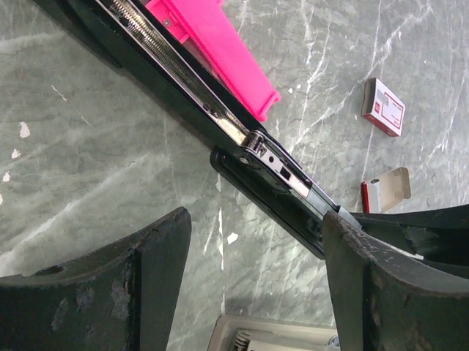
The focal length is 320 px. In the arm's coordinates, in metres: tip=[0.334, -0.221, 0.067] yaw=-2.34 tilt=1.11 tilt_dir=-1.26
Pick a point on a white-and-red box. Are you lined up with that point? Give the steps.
White-and-red box: pixel (384, 106)
Going straight down, the gripper lands at: (190, 207)
Error right in the picture ≈ 0.209 m
Error up in the picture ≈ 0.096 m
Picture right, in the arm's axes = (cos(yaw), sin(yaw)) = (cos(-2.34), sin(-2.34)) = (-0.696, -0.718)
Picture up, in the arm's axes = (-sin(yaw), cos(yaw)) = (0.718, -0.696)
Move = error right × picture right + error up × picture up = 0.209 × (-0.696, -0.718) + 0.096 × (0.718, -0.696) = (-0.077, -0.217) m
Goal = tip + move = (0.334, -0.221) + (-0.077, -0.217) = (0.257, -0.438) m
Length of the move = √((-0.077)² + (-0.217)²) = 0.230 m
Lined up (within 0.02 m)? 0.230 ≥ 0.02, so no
